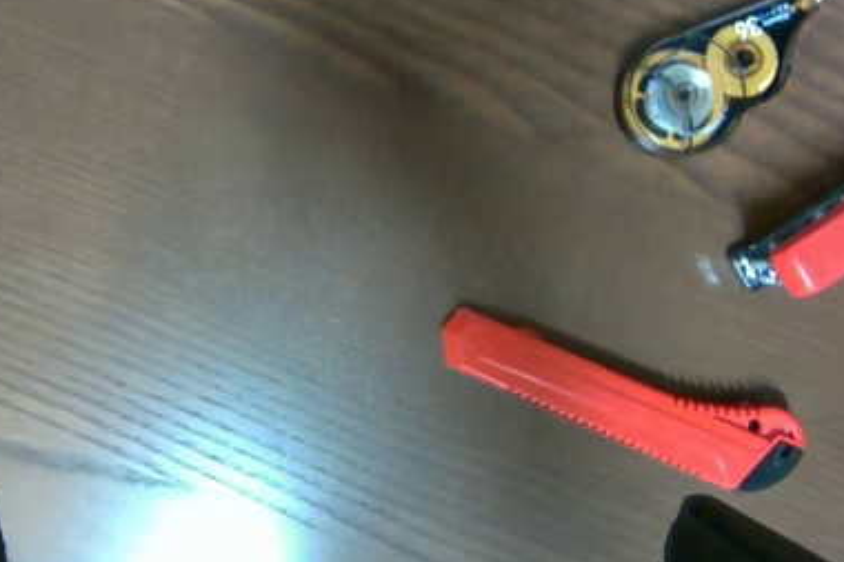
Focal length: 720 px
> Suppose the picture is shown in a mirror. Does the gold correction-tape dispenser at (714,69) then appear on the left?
yes
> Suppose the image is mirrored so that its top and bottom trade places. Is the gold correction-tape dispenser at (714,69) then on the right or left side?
right
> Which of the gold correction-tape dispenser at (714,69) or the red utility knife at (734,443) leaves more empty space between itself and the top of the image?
the red utility knife
